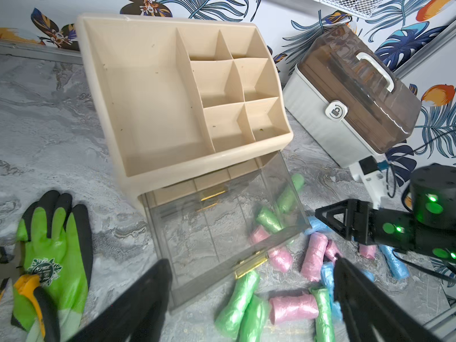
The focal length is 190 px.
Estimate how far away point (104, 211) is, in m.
0.36
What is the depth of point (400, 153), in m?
0.76
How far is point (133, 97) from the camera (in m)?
0.22
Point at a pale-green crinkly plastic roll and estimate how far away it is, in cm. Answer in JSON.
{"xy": [230, 316], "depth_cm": 34.7}
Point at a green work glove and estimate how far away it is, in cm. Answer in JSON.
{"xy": [54, 230], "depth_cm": 31.3}
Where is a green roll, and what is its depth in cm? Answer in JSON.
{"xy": [257, 312], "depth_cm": 35.7}
